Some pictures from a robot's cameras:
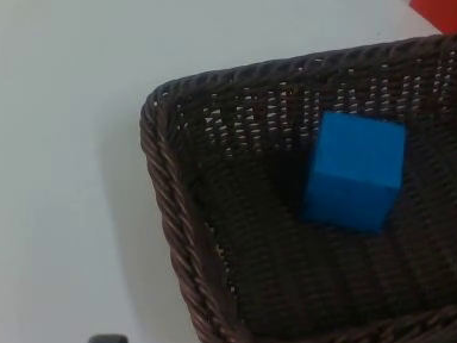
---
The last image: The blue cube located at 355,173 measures 2.0 in across.
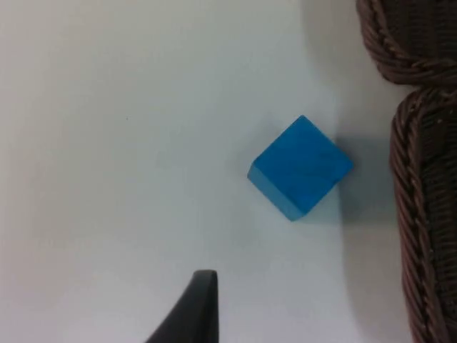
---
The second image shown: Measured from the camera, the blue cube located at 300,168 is 11.3 in away.
